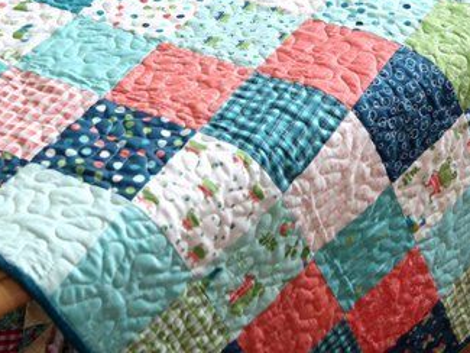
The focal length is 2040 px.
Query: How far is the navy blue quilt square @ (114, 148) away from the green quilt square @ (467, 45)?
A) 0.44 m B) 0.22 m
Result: A) 0.44 m
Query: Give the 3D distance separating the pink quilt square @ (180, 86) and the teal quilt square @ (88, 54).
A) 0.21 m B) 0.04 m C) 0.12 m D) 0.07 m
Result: C) 0.12 m
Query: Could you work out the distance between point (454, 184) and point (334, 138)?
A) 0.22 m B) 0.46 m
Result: A) 0.22 m
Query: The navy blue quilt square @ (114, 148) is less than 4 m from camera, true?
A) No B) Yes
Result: B) Yes
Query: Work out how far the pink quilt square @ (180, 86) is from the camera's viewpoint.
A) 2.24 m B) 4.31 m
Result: A) 2.24 m
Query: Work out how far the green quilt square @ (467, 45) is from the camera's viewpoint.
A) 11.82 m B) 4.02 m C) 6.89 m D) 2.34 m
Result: D) 2.34 m
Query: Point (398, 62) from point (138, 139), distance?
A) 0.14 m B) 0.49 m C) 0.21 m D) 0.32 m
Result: D) 0.32 m
